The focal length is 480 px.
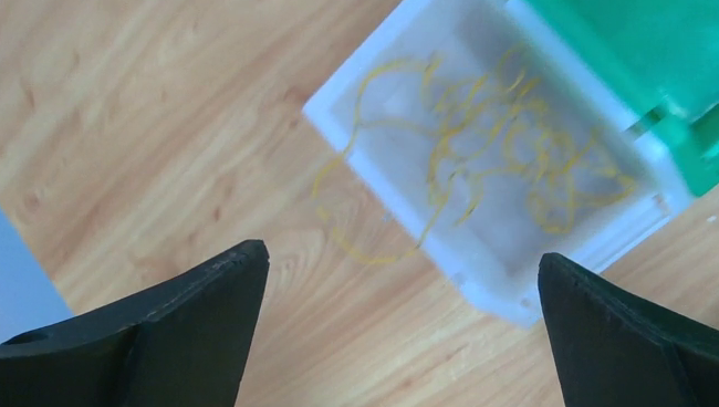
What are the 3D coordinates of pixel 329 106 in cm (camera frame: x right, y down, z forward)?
(-1.6, -5.2, 25.7)

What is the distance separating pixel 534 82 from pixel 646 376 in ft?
0.792

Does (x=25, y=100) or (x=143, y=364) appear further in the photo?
(x=25, y=100)

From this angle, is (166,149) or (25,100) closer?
(166,149)

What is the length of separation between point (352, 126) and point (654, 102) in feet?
0.492

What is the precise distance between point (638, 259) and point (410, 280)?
5.88 inches

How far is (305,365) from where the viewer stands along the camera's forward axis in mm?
374

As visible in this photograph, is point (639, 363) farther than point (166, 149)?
No

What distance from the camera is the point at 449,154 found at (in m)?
0.311

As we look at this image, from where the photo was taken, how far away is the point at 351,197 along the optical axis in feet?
1.126

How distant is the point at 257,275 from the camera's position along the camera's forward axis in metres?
0.144

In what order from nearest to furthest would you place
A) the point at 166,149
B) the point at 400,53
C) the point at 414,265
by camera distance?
the point at 400,53, the point at 414,265, the point at 166,149

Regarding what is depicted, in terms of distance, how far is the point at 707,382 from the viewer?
6.1 centimetres

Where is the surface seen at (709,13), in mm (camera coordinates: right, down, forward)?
(201, -109, 253)

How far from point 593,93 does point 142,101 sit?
0.332 metres

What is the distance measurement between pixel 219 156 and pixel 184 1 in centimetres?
11.8

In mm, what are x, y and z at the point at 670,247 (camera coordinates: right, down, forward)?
(193, 27, 278)

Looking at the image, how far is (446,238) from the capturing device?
0.250 m

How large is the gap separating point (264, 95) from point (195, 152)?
0.074 metres

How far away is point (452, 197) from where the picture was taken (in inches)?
12.31

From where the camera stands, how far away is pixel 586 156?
11.18 inches

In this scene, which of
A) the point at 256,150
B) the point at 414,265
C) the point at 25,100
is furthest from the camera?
the point at 25,100

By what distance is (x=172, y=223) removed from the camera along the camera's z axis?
1.300ft
